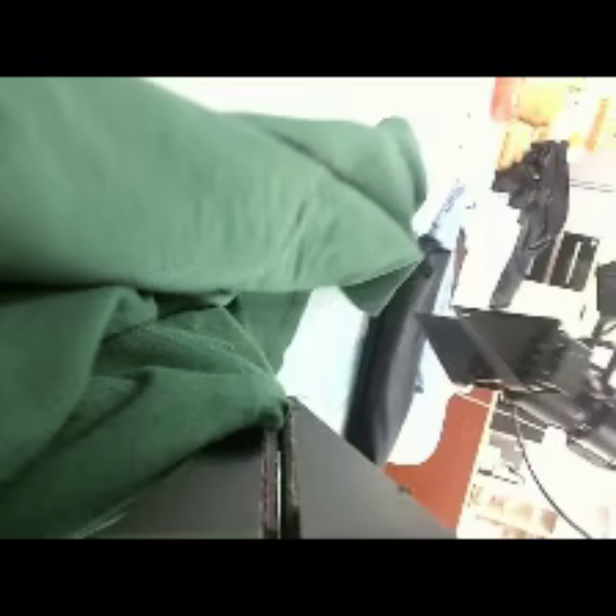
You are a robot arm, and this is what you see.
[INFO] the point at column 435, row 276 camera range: 73.4 cm.
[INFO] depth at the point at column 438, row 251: 75.9 cm.
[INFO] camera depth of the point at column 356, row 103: 45.6 cm.
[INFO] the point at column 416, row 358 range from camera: 79.3 cm.
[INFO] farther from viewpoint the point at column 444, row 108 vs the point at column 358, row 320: The point at column 444, row 108.
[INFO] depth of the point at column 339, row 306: 55.7 cm.
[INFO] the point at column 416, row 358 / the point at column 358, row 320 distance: 18.7 cm.
